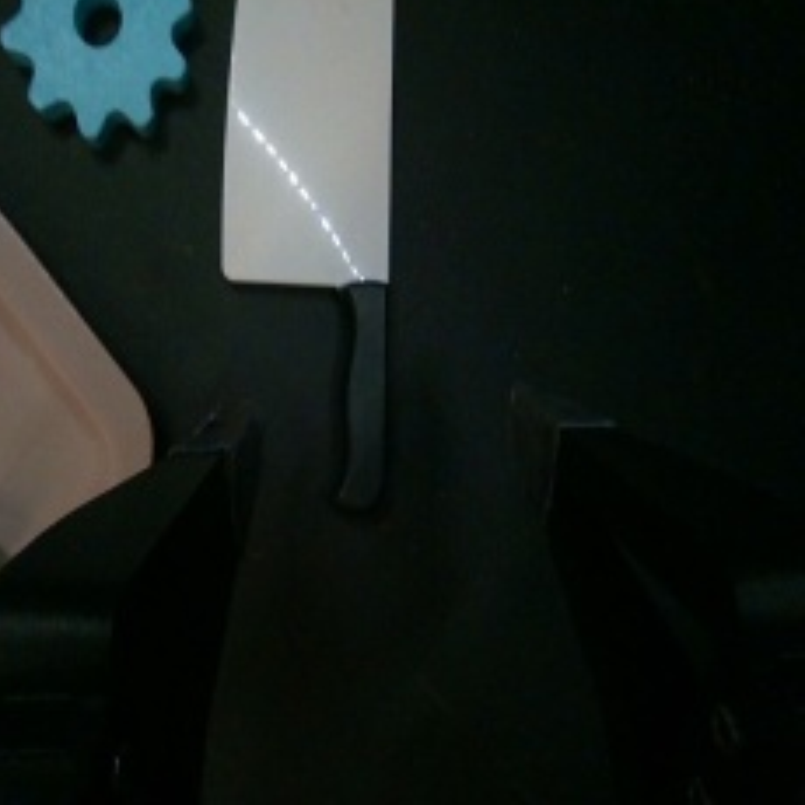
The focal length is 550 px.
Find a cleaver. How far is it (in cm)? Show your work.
Location: (306, 103)
Opposite edges: (226, 204), (387, 208)
Apparent size = √((387 - 226)² + (208 - 204)²) = 161 px
Real size ≈ 5.6 cm
Distance from the camera = focal length · real size / apparent size = 550 · 5.6 / 161 = 19.1 cm
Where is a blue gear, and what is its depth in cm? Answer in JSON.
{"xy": [106, 15], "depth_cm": 18.8}
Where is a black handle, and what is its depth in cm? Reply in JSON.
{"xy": [358, 400], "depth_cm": 18.5}
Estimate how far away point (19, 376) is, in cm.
17.5
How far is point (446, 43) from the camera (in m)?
0.20
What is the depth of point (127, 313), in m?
0.18
